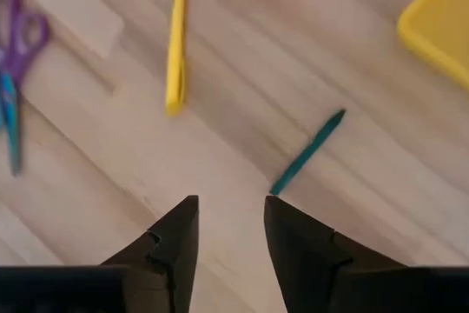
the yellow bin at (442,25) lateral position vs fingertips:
5.8 inches to the right.
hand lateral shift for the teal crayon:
3.4 inches to the right.
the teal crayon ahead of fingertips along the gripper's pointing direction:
4.7 inches.
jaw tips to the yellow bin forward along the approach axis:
4.3 inches.
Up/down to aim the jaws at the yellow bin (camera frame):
Up.
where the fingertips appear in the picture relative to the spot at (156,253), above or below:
Above.
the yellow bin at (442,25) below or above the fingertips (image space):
Above.
